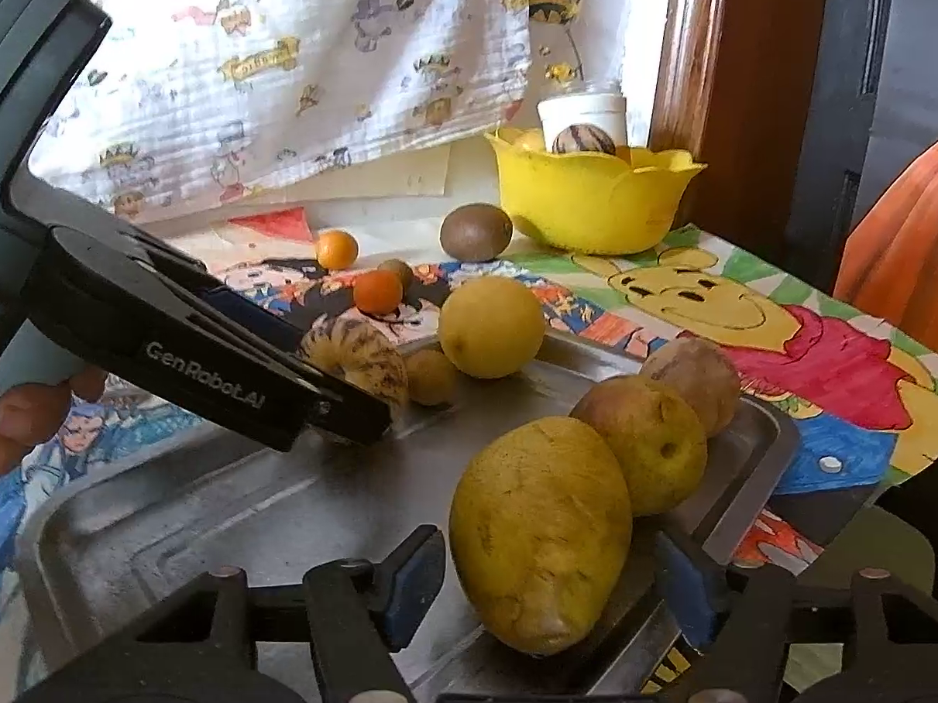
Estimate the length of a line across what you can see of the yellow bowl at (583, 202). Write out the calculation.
Actual size ~ 16.4 cm
Edge pixels: (500, 184), (677, 207)
Apparent size = sqrt((677 - 500)**2 + (207 - 184)**2) = 178 px
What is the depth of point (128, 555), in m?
0.17
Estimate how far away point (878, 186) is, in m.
0.62
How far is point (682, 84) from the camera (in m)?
0.56
